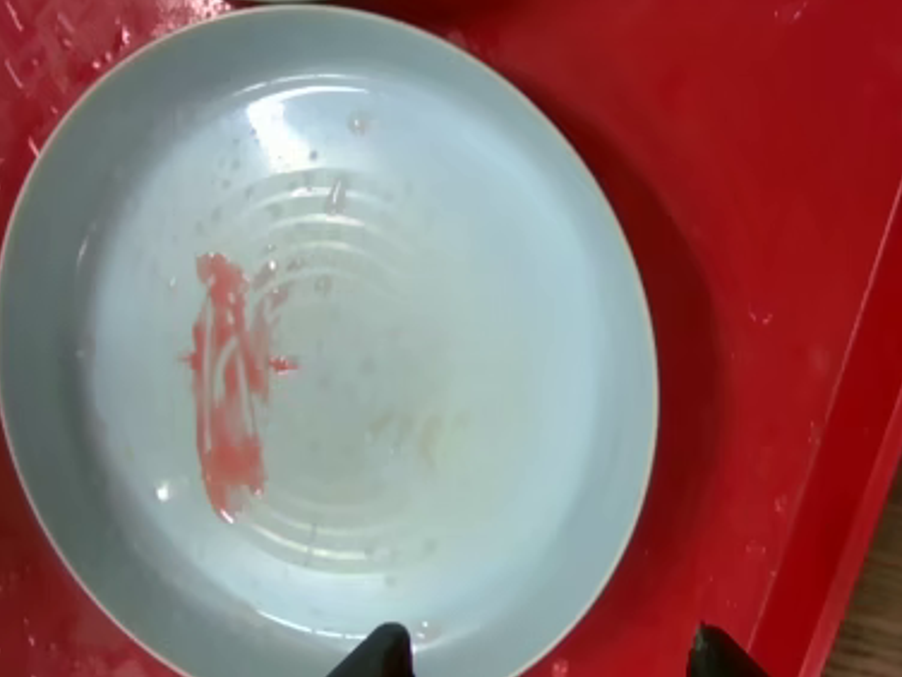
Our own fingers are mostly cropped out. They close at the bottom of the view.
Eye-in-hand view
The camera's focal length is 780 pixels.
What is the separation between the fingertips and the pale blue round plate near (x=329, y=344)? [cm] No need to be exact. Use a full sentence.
Right now, the pale blue round plate is 14cm from the gripper tips.
